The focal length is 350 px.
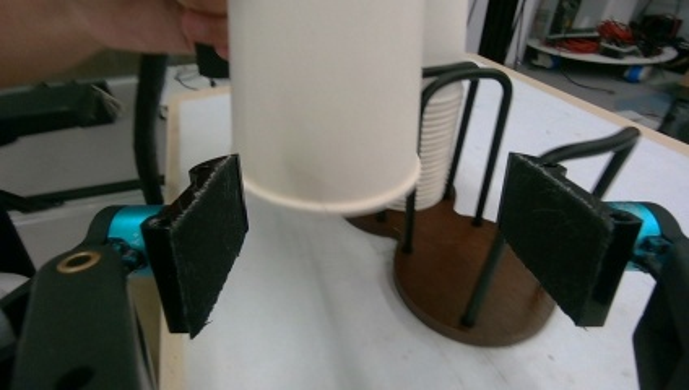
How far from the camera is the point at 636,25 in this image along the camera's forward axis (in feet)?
8.440

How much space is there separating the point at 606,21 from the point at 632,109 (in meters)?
0.960

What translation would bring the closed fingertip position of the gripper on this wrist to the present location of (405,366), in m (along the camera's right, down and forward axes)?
(0.026, 0.091, 0.086)

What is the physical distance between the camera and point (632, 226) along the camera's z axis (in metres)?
0.067

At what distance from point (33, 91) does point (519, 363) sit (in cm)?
48.2

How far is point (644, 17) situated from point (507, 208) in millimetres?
3703

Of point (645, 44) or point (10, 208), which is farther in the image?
point (645, 44)

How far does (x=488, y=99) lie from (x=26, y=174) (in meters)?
1.705

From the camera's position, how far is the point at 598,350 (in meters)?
0.204

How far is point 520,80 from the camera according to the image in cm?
55.5

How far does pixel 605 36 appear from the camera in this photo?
97.39 inches

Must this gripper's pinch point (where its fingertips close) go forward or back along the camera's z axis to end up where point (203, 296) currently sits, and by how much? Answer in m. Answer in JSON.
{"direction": "back", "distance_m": 0.032}

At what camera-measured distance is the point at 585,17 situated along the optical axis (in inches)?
104.62

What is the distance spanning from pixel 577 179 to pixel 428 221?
177mm

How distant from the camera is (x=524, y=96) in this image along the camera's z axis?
1.654 ft

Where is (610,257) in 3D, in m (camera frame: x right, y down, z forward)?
(0.053, 0.013, 0.070)

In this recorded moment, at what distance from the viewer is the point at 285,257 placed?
265 millimetres

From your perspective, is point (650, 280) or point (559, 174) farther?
point (650, 280)

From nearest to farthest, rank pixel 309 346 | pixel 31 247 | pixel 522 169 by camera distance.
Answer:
pixel 522 169, pixel 309 346, pixel 31 247

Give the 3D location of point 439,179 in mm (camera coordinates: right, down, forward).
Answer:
(75, -12, 279)

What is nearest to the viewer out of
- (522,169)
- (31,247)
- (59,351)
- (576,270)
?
(59,351)

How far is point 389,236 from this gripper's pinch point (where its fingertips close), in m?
0.170

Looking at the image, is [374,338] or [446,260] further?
[446,260]

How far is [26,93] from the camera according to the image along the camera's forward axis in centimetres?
35.0

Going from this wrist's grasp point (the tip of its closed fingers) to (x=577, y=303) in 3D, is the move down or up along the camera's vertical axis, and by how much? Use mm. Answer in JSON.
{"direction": "down", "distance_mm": 17}

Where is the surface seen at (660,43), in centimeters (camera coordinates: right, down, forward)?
(221.5, -106.2, 246.5)

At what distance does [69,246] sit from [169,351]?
1123 millimetres
